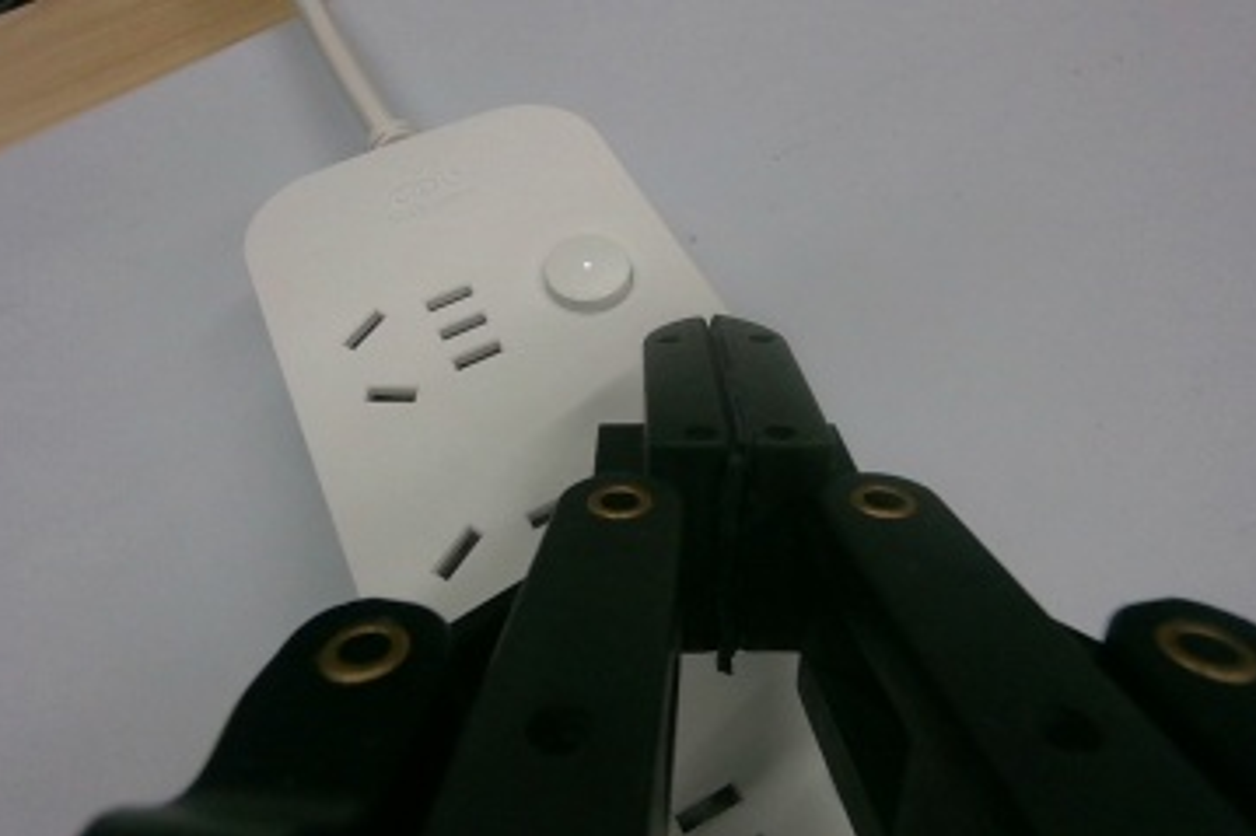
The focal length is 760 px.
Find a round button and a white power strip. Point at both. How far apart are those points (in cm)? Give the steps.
Round button: at (586, 271), depth ≈ 12.3 cm
White power strip: at (470, 267), depth ≈ 12.6 cm
Offset in the image plane ≈ 2.0 cm
Depth offset = 12.6 − 12.3 = 0.3 cm
Distance = √(offset in the image plane² + depth offset²) = √(2.0² + 0.3²) = 2.0 cm
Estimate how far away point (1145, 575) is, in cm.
13.6
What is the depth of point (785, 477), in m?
0.081
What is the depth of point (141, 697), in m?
0.125
